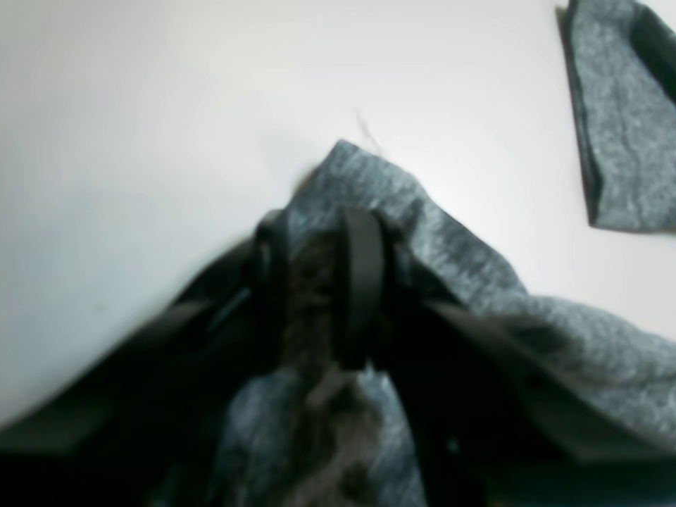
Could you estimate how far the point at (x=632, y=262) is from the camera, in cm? 16cm.
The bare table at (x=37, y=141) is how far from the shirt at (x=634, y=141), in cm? 24cm.
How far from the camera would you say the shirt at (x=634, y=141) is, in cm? 18cm.
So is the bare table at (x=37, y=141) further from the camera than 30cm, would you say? No.
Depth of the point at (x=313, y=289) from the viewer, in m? 0.12m.
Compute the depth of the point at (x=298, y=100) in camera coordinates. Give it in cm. 15cm.
